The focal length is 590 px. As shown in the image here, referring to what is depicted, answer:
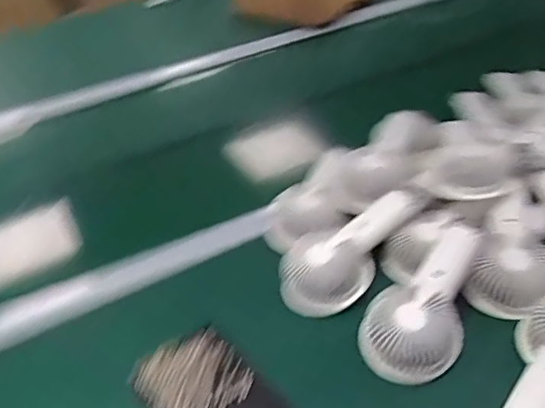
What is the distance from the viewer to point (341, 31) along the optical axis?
4.124ft

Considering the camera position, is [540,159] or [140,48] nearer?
[540,159]

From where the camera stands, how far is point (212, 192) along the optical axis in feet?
5.175

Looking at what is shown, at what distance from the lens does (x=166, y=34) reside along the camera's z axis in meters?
1.528

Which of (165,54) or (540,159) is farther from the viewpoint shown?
(165,54)

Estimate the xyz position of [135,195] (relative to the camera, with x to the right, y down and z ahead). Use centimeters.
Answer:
(-36.9, -2.4, 158.9)

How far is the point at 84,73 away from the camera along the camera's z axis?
180.4 cm

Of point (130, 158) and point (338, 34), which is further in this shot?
point (130, 158)

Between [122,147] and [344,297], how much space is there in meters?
0.976

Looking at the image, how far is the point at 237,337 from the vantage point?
810mm

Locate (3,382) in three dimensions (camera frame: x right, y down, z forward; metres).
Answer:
(-0.278, 0.184, 0.610)

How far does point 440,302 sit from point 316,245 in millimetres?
139

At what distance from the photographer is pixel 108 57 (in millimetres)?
1693

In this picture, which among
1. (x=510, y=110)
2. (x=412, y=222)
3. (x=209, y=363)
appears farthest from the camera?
(x=510, y=110)

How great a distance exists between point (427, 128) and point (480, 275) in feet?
0.847

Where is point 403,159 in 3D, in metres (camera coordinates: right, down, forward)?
(0.159, -0.055, 0.717)

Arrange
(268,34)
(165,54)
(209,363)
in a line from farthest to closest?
(165,54)
(268,34)
(209,363)

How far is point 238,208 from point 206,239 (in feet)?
2.957

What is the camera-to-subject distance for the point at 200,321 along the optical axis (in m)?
0.807

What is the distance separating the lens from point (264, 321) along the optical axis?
2.591 feet

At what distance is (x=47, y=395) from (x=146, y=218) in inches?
42.28

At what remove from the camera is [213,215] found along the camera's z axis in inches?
64.54

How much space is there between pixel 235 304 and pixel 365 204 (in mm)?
223
